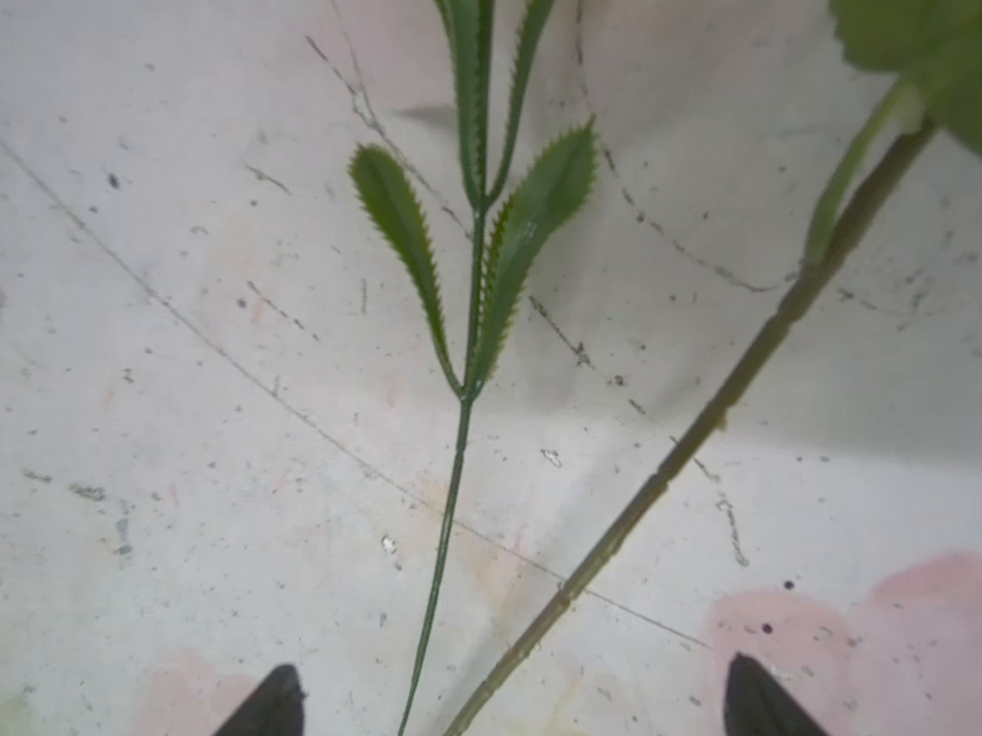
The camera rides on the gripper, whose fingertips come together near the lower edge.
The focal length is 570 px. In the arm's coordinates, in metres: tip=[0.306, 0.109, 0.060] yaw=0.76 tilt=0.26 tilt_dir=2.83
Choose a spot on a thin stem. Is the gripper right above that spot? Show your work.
Thin stem: pixel (637, 506)
Where the gripper would land: (537, 531)
Gap right in the picture ≈ 0.025 m
Gap up in the picture ≈ 0.008 m
Picture right, in the arm's axes = (cos(yaw), sin(yaw)) = (cos(0.76), sin(0.76)) = (0.725, 0.689)
Picture up, in the arm's axes = (-sin(yaw), cos(yaw)) = (-0.689, 0.725)
Move = gap right × picture right + gap up × picture up = 0.025 × (0.725, 0.689) + 0.008 × (-0.689, 0.725) = (0.013, 0.023) m
Target = tip + move = (0.306, 0.109) + (0.013, 0.023) = (0.319, 0.132) m
Distance to move = √(0.013² + 0.023²) = 0.026 m
Lined up (within 0.02 m)? 0.026 ≥ 0.02, so no
